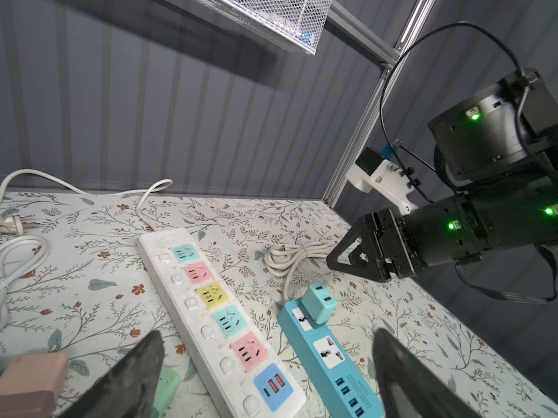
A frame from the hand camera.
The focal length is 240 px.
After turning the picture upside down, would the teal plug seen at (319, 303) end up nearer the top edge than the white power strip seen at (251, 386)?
no
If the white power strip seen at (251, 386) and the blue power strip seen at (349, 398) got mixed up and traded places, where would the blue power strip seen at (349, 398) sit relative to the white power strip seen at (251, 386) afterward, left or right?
left
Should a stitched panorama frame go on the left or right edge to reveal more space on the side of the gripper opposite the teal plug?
left
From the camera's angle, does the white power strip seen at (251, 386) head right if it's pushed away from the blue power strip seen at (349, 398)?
no
